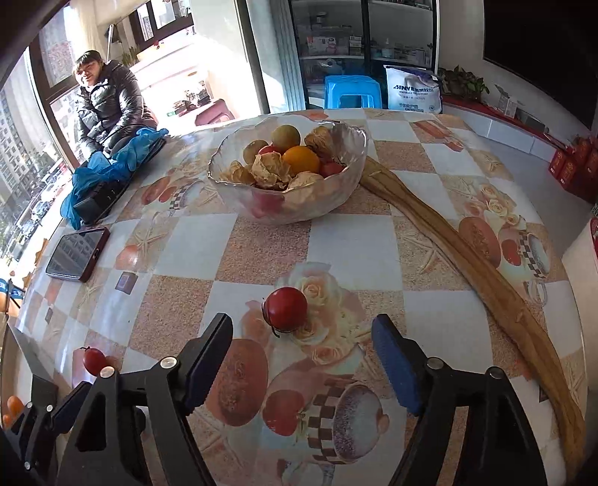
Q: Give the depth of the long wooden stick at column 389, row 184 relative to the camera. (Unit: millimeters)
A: Estimated at 179 millimeters.
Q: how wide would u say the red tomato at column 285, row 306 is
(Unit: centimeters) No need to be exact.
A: My estimate is 2 centimeters.
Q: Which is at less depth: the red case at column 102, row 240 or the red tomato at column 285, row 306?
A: The red tomato is closer to the camera.
